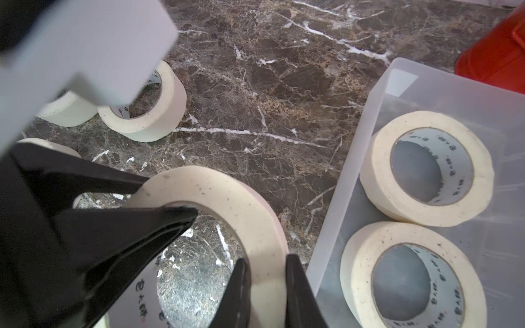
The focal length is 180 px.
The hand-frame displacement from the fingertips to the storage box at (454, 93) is 22 cm right, 6 cm up and 16 cm forward.
